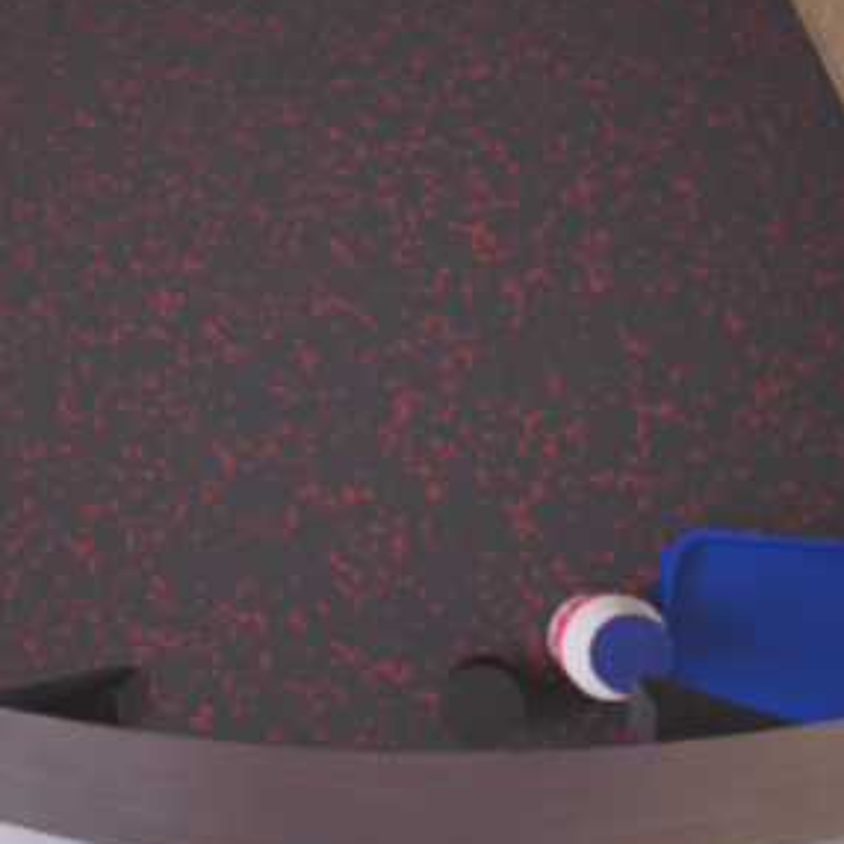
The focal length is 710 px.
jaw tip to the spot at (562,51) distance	43.9 centimetres
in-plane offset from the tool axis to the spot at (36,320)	left: 25.7 centimetres, up: 12.5 centimetres
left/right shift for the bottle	right: 7.3 centimetres
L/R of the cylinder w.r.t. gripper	right
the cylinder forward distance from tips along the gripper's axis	14.8 centimetres
